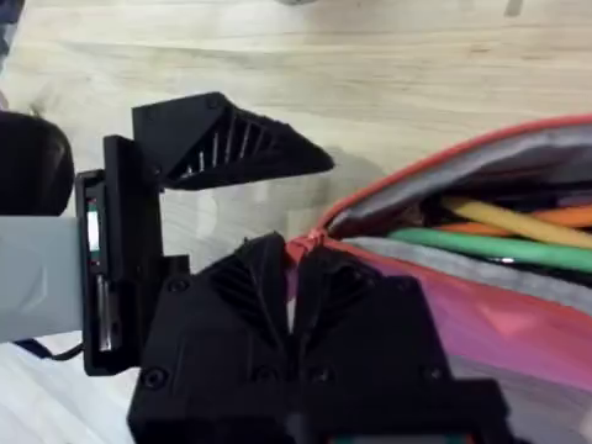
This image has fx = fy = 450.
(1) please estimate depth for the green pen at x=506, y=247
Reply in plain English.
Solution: 0.208 meters from the camera.
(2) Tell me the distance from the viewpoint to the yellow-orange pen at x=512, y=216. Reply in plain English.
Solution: Estimated at 0.219 meters.
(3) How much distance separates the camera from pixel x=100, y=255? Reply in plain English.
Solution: 0.216 meters, roughly.
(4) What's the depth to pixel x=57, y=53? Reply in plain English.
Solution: 0.554 meters or so.
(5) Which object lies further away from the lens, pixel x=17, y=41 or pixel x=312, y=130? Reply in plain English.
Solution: That's pixel x=17, y=41.
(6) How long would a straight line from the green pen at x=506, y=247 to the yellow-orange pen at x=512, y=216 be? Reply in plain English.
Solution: approx 0.020 meters
